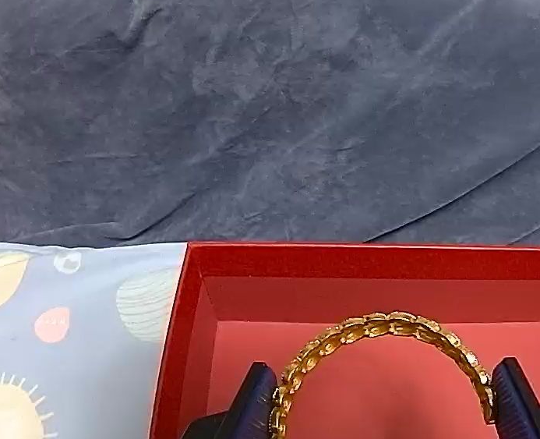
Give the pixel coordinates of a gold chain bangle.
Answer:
[375, 331]

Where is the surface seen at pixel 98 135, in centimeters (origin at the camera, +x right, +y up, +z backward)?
(-25.5, 12.2, -67.1)

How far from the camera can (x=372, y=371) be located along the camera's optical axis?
0.573ft

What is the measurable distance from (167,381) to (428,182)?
52.9 cm

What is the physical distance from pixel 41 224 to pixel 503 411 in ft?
2.68

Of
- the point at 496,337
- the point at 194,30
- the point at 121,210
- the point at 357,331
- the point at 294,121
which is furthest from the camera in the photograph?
the point at 121,210

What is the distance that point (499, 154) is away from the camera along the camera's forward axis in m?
0.56

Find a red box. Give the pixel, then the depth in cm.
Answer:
(462, 267), 16.0 cm

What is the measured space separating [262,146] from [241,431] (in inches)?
21.87

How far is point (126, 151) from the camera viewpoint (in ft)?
2.23

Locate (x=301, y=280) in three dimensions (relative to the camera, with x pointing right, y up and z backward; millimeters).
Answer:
(11, -22, -171)

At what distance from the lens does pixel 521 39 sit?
0.49m

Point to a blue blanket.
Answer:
(344,1)

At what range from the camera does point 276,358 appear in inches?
7.18

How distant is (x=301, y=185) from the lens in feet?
2.09

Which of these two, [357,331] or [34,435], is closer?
[357,331]

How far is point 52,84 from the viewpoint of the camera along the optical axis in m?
0.62

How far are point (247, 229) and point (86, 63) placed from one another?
12.86 inches

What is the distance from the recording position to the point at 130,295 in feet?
0.68

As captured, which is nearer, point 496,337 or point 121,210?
point 496,337
